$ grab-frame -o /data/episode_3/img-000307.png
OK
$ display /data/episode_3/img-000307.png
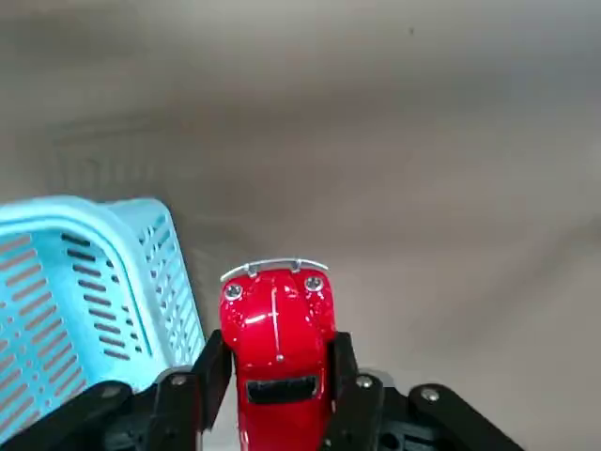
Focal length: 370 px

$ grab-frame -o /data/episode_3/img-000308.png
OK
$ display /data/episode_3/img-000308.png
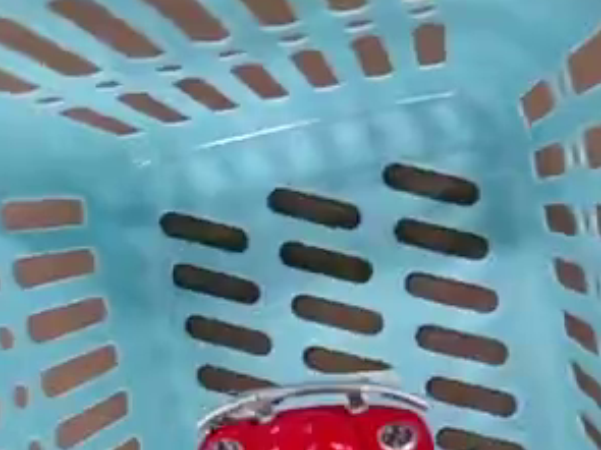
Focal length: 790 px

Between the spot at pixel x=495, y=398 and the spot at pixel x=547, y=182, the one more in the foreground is the spot at pixel x=547, y=182.
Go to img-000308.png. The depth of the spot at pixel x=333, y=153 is 13 inches.
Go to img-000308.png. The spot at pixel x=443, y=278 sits 12 inches from the camera.
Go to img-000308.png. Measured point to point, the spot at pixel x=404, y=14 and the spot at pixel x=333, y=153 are 4 inches apart.
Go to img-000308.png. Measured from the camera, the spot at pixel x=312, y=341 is 13 inches away.
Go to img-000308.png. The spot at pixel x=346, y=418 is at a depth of 5 inches.
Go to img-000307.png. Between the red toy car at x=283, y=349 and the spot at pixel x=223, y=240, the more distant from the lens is the spot at pixel x=223, y=240.
